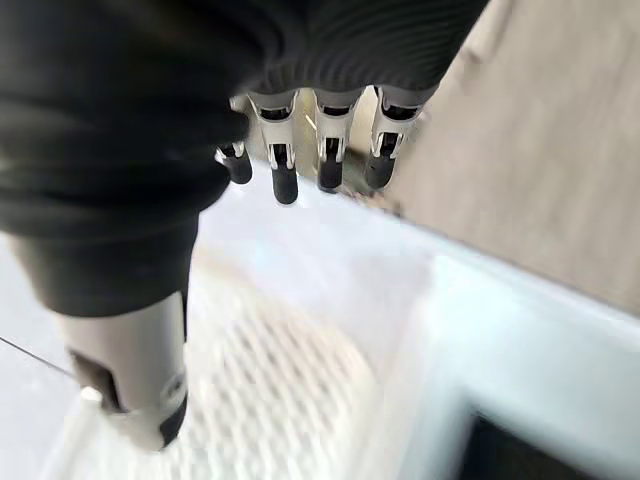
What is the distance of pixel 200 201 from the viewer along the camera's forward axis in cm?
5.9

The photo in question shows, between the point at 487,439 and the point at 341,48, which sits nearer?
the point at 341,48

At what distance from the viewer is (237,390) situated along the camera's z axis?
21.4cm

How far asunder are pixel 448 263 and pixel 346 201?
0.074m

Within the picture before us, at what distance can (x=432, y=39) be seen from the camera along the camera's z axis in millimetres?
75

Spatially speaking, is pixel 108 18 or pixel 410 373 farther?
pixel 410 373

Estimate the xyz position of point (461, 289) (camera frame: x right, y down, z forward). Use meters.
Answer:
(0.091, 0.020, 0.185)

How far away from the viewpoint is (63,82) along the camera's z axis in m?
0.039

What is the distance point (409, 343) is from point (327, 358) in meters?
0.056

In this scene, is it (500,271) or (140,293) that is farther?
(500,271)

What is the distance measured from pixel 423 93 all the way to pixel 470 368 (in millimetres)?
156

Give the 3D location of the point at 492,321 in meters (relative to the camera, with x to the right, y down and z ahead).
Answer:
(0.109, 0.038, 0.184)

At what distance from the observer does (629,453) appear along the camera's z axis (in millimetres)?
183

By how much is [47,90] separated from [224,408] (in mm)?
216

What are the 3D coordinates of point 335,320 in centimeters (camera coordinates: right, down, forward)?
(2.0, 4.3, 21.0)

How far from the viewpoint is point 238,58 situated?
5.4 cm

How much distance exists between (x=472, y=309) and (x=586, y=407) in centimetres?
8.7

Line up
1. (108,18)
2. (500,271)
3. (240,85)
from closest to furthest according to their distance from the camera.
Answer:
(108,18), (240,85), (500,271)

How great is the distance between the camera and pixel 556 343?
0.181 metres

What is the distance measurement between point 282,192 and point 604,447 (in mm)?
241

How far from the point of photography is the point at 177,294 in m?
0.065

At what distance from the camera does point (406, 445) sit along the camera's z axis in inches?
7.50

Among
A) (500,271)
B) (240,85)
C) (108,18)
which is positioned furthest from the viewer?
(500,271)
